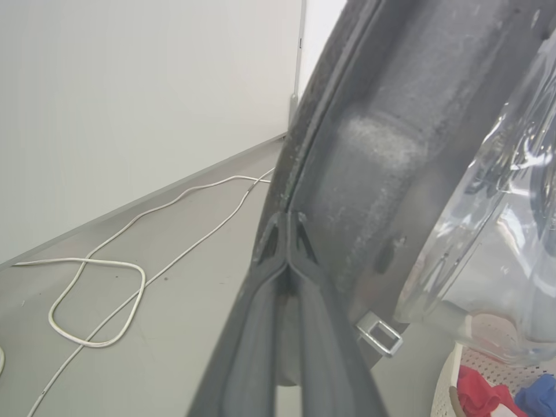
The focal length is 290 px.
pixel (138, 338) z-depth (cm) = 63
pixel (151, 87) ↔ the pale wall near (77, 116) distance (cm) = 19
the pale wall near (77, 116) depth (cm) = 69
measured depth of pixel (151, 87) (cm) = 78
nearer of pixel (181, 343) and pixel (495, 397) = pixel (495, 397)
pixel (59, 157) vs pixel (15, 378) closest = pixel (15, 378)
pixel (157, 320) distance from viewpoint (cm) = 66
